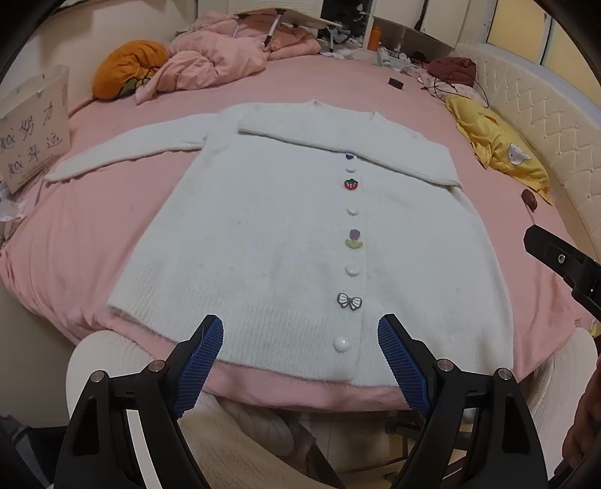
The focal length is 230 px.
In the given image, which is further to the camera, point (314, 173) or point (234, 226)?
point (314, 173)

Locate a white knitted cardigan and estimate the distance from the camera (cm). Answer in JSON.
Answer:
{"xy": [263, 241], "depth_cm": 25.2}

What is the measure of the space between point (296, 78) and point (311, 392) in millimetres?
873

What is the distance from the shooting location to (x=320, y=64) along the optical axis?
83.1 centimetres

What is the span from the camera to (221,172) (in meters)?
0.308

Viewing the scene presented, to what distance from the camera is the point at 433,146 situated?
0.434m

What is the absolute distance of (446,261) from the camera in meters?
0.265

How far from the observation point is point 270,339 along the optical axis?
0.643 ft

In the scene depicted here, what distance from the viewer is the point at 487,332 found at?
0.213 metres

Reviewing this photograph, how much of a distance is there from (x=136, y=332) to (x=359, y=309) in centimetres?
22.2

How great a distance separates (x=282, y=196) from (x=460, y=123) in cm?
85.4

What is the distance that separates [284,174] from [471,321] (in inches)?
12.62

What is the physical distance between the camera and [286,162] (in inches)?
13.18

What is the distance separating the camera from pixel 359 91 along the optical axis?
63.1 cm

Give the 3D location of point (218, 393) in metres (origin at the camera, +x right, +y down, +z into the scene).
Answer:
(-0.076, 0.128, 0.180)

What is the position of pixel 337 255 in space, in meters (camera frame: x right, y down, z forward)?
(0.041, 0.000, 0.249)

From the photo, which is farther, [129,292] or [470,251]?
[470,251]

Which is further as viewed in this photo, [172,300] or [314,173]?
[314,173]

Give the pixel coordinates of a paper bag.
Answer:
(34, 128)
